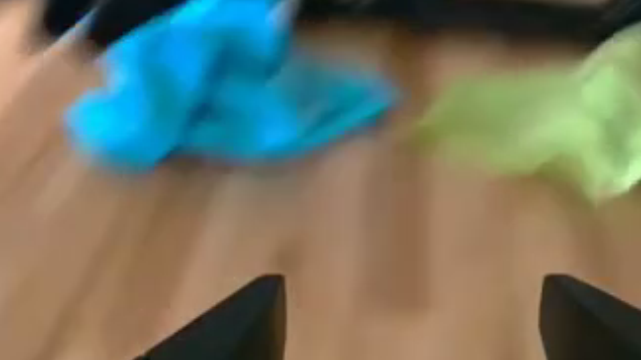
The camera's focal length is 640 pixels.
### How far from the camera would you say pixel (345,62) is? Tell me briefly.
Roughly 528 millimetres.

### How far from the camera would you say pixel (78,341) is? Tell me briefly.
Roughly 324 millimetres.

### How far from the camera would you say pixel (16,222) is? Tell me briefly.
Roughly 384 millimetres.

